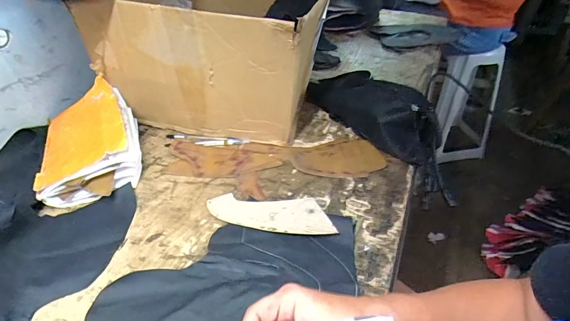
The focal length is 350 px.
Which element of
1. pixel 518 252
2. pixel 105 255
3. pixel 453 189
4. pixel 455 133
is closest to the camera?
pixel 105 255

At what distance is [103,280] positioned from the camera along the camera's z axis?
0.421 metres

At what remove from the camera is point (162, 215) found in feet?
1.656

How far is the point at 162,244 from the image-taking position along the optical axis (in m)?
0.465

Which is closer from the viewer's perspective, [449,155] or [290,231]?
[290,231]

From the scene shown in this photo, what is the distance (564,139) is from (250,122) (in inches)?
69.54

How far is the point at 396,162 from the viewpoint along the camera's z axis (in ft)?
1.986

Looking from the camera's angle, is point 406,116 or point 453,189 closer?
point 406,116

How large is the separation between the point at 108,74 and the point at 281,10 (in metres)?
0.389

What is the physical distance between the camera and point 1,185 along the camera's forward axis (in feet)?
1.746

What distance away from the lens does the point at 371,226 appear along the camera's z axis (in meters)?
0.497

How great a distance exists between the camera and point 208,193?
0.543m

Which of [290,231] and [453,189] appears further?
[453,189]

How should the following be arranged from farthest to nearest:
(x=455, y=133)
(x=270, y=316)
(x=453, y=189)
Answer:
(x=455, y=133)
(x=453, y=189)
(x=270, y=316)

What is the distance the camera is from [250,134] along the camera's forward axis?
0.637 meters

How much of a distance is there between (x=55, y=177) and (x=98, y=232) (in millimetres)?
111

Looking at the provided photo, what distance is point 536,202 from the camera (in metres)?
1.368

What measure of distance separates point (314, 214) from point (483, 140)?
1614 mm

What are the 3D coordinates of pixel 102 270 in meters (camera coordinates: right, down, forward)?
(-0.226, 0.136, 0.432)

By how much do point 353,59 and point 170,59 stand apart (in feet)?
1.842

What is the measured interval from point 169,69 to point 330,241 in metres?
0.364

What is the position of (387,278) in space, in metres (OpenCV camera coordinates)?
(0.128, 0.146, 0.433)

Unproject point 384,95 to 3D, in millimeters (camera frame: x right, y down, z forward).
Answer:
(183, -119, 639)
